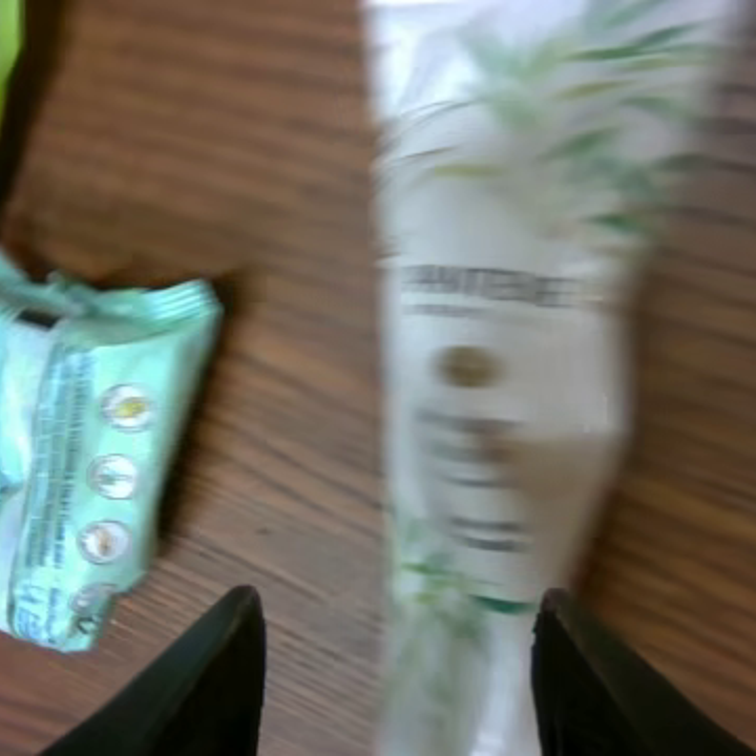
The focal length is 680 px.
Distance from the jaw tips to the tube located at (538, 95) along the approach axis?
9.5cm.
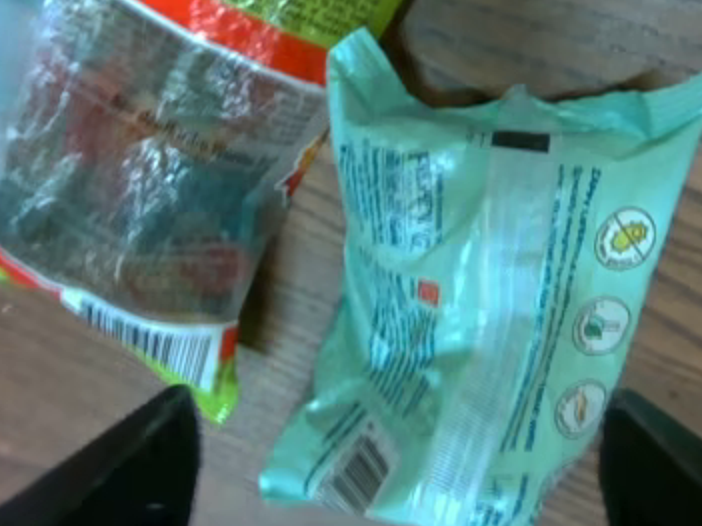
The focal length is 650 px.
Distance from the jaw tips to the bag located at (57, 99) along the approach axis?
5.8cm.
